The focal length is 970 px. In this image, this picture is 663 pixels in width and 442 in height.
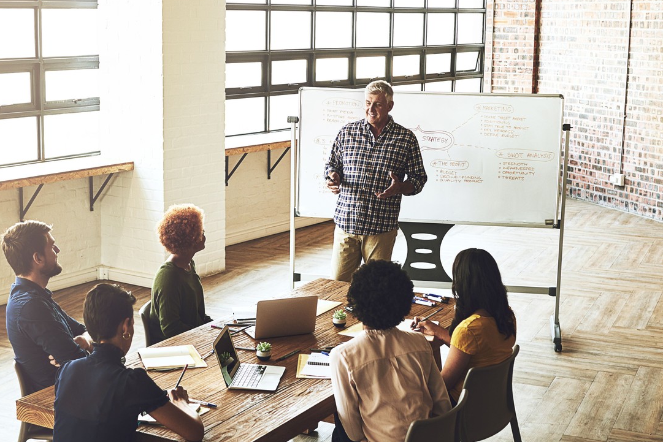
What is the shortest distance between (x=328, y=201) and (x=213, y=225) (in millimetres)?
1563

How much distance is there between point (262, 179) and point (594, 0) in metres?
4.39

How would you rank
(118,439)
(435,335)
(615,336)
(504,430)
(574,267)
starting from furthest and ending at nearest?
1. (574,267)
2. (615,336)
3. (504,430)
4. (435,335)
5. (118,439)

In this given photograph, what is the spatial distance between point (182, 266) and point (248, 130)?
16.5 feet

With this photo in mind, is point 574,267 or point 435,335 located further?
point 574,267

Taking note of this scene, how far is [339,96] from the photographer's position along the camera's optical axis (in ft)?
20.6

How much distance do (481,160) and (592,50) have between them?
520 cm

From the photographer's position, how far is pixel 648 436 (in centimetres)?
477

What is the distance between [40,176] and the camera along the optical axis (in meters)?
6.34

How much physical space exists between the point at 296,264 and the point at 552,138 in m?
2.62

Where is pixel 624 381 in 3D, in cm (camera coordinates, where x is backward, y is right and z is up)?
(-552, 162, -89)

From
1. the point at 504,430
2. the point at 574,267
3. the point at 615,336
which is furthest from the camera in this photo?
the point at 574,267

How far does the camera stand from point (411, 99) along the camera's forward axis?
6.32m

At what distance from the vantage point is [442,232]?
6253 millimetres

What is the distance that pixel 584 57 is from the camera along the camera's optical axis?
10.9 m

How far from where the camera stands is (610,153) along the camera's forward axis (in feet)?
35.2

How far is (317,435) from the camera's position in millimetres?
4621

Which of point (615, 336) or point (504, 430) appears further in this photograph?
point (615, 336)

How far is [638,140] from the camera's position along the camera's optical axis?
10.4 meters

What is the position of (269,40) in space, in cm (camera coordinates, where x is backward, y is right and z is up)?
(-872, -56, 163)

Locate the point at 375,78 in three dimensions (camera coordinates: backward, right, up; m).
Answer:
(-10.39, 0.47, 1.52)

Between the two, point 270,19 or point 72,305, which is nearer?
point 72,305

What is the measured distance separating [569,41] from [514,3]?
902mm
